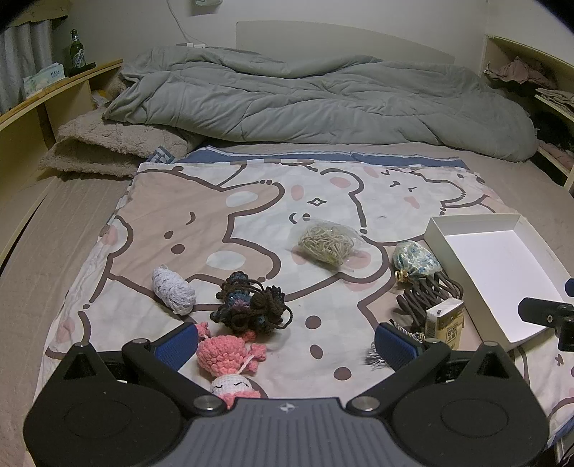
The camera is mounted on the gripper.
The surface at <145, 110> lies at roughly 22.0 in from the camera.
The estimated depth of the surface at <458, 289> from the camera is 12.4 in.
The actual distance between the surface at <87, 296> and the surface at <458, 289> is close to 21.7 in.
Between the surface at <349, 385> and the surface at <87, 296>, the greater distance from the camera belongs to the surface at <87, 296>.
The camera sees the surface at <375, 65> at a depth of 34.8 in.
